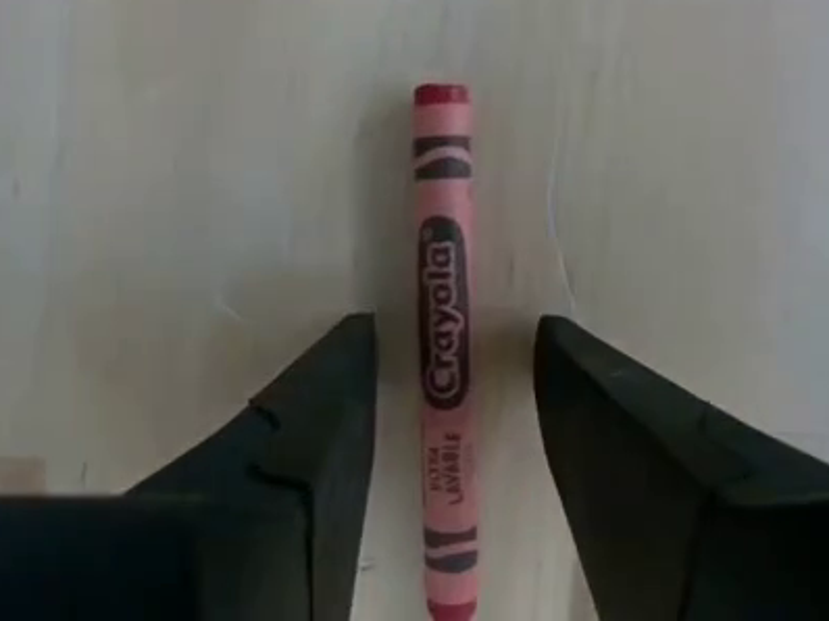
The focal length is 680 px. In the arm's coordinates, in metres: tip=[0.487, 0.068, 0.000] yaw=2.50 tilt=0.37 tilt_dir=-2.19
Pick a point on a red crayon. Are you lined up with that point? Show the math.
Red crayon: pixel (438, 288)
Spot straight below the gripper: (467, 357)
Offset right in the picture: about -0.005 m
Offset up in the picture: about 0.011 m
Picture right, in the arm's axes = (cos(yaw), sin(yaw)) = (cos(2.50), sin(2.50)) = (-0.801, 0.598)
Picture up, in the arm's axes = (-sin(yaw), cos(yaw)) = (-0.598, -0.801)
Move = offset right * picture right + offset up * picture up = -0.005 * (-0.801, 0.598) + 0.011 * (-0.598, -0.801) = (-0.003, -0.012) m
Goal = tip + move = (0.487, 0.068) + (-0.003, -0.012) = (0.484, 0.056) m
Distance to move = sqrt((-0.003)^2 + (-0.012)^2) = 0.012 m
Lined up (within 0.02 m)? 0.012 < 0.02, so yes
